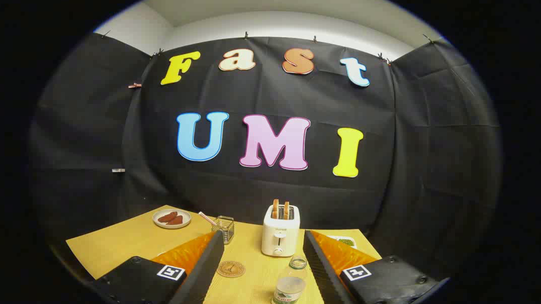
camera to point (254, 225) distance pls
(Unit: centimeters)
Maybe 73.2 centimeters.
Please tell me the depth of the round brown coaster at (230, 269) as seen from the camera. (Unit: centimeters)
It's roughly 36.0 centimeters from the lens.
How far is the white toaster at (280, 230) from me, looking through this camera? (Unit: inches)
About 18.2 inches.
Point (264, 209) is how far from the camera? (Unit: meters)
Somewhere near 0.824 meters.
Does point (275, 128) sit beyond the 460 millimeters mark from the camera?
yep
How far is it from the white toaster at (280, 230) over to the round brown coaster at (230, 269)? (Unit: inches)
Estimated: 8.5 inches.
